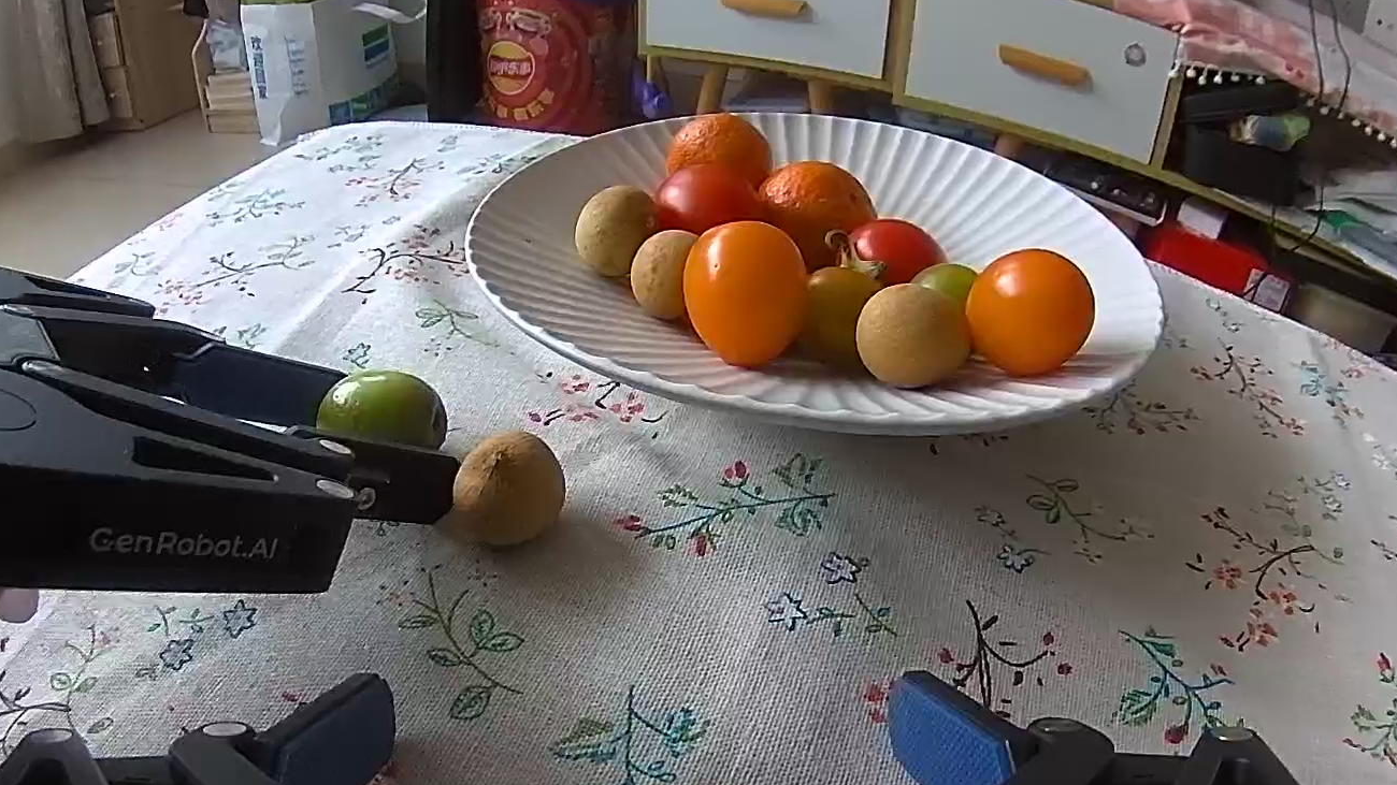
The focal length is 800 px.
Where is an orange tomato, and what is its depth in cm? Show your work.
Position in the image: (746, 280)
Edge pixels: (685, 294), (806, 294)
Size in the image = 806 - 685 = 121 px
Actual size ≈ 3.1 cm
Distance = focal length × actual size / size in the image = 800 × 3.1 / 121 = 20.5 cm
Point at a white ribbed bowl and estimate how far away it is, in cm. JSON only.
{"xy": [979, 203], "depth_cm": 26.3}
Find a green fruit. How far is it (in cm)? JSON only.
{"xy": [388, 407], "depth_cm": 19.5}
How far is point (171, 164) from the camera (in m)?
1.430
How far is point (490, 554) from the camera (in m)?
0.188
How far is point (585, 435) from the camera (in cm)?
21.4
